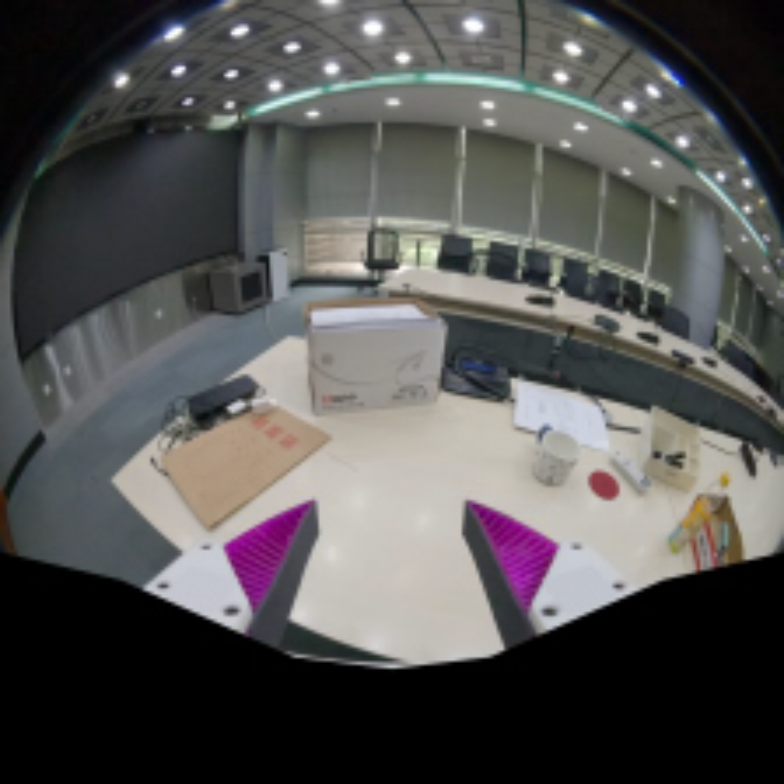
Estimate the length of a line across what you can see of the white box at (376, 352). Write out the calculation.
True size ≈ 30.5 cm
Edge pixels: (310, 360), (442, 346)
Size in pixels = √((442 - 310)² + (360 - 346)²) = 133 px
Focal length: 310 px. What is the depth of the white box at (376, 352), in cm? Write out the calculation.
Depth = focal length × true size / size in pixels = 310 × 30.5 / 133 = 71.1 cm
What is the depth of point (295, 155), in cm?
365.4
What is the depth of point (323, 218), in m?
4.723
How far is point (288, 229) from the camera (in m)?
4.234
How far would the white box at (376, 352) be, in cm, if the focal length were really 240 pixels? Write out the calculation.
Depth = focal length × true size / size in pixels = 240 × 30.5 / 133 = 55.0 cm
